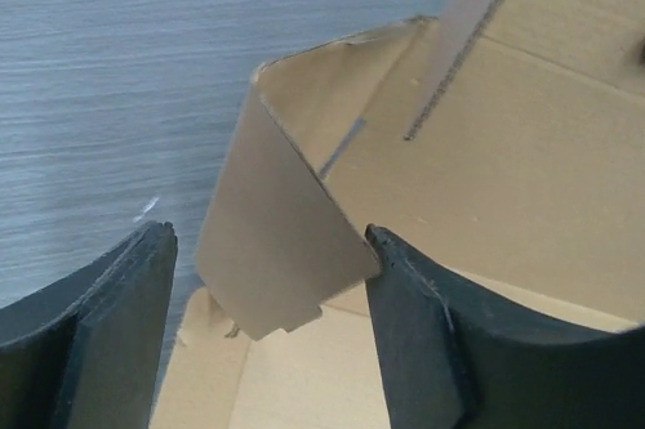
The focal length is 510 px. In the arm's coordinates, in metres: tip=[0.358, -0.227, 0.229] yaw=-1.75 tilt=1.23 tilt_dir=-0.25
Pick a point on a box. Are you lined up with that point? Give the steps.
Box: pixel (541, 181)
Where the gripper would land, going straight down: (210, 308)
Offset right in the image: about 0.121 m
Offset up in the image: about 0.036 m
Image right, in the arm's axes = (cos(yaw), sin(yaw)) = (cos(-1.75), sin(-1.75)) = (-0.178, -0.984)
Image up, in the arm's axes = (-sin(yaw), cos(yaw)) = (0.984, -0.178)
Move = offset right * image right + offset up * image up = 0.121 * (-0.178, -0.984) + 0.036 * (0.984, -0.178) = (0.014, -0.125) m
New position = tip + move = (0.358, -0.227) + (0.014, -0.125) = (0.372, -0.352) m
Distance to move = sqrt(0.014^2 + (-0.125)^2) = 0.126 m
Lined up (within 0.02 m)? 0.126 >= 0.02, so no
